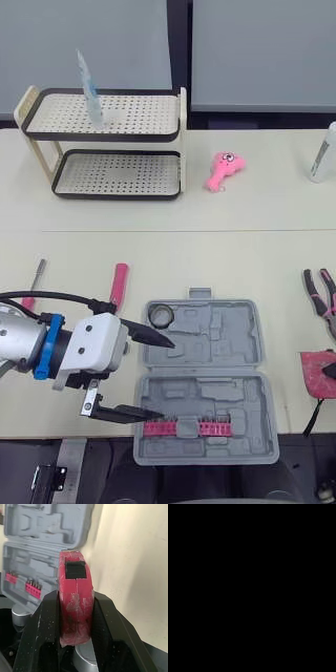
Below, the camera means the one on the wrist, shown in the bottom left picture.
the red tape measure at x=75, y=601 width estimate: 17 millimeters
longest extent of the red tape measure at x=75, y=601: 61 millimeters
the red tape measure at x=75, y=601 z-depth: 72 millimeters
